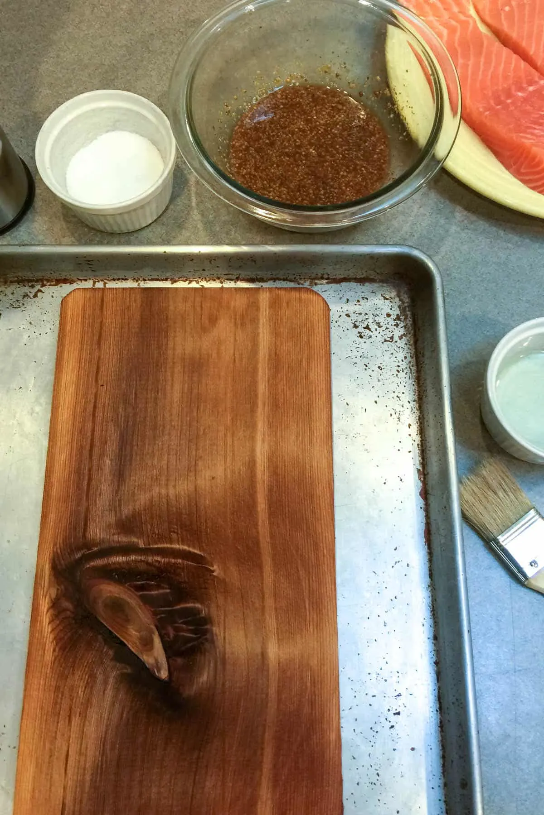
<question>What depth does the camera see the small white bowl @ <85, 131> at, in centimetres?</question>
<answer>About 44.1 cm from the camera.</answer>
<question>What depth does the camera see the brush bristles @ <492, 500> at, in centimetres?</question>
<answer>About 40.5 cm from the camera.</answer>
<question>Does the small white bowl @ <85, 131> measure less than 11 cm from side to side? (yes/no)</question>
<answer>Yes.</answer>
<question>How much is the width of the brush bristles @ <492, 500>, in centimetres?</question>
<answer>It's about 3.9 cm across.</answer>
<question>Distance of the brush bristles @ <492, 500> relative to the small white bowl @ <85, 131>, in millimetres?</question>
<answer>Straight line: 289 mm.</answer>
